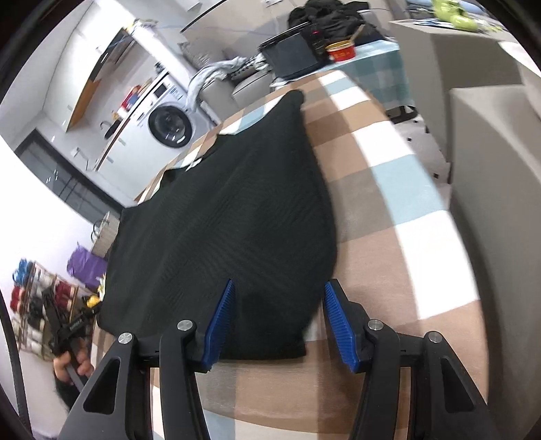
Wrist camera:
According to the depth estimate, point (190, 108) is 1.48 m from the camera.
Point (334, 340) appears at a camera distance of 0.11 m.
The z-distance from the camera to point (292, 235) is 0.17 m.
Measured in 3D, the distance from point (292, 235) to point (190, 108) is 1.74 m.
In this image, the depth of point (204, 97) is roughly 1.44 m.
